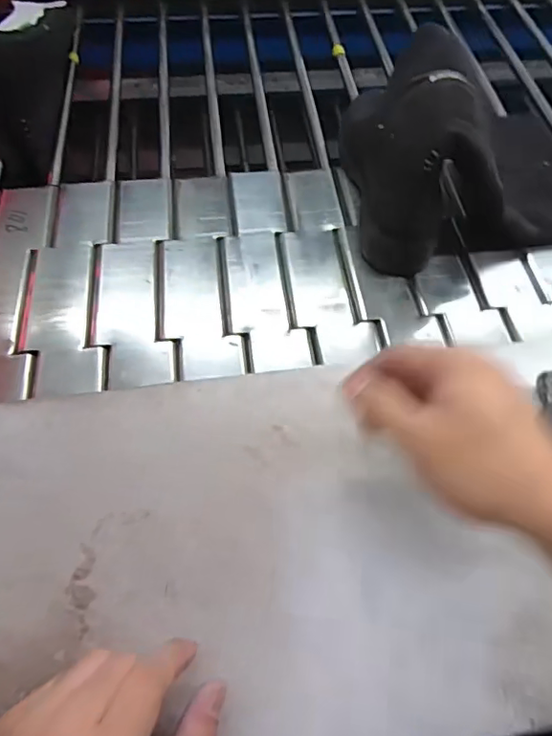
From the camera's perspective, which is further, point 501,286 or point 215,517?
point 501,286

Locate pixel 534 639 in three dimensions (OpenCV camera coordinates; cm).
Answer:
(15.8, 16.5, 35.7)

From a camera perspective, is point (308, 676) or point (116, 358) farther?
point (116, 358)

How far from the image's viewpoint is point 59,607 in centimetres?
35.8

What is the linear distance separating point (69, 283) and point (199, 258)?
0.430 feet

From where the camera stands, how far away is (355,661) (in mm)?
356

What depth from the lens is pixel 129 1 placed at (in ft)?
2.681

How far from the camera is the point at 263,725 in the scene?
13.31 inches

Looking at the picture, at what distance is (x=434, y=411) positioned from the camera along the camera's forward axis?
0.305 meters

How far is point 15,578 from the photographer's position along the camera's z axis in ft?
1.193

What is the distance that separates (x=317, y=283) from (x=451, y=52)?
24.3 cm

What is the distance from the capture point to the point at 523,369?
47.7 cm

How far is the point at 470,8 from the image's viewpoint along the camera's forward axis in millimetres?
857

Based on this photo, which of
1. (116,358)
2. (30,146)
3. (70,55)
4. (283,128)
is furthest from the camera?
(283,128)

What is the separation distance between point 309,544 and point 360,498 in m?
0.047

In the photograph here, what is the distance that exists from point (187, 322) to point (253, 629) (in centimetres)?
27.8

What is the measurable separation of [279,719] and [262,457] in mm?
156

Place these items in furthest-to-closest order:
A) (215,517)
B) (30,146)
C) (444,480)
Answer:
(30,146), (215,517), (444,480)

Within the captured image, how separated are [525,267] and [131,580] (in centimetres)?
48.2

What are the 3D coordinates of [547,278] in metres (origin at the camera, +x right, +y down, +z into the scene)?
(0.284, -0.095, 0.579)

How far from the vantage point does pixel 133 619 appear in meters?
0.354

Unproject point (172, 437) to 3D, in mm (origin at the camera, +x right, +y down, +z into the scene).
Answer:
(-76, 50, 416)

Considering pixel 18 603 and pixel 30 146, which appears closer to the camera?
pixel 18 603
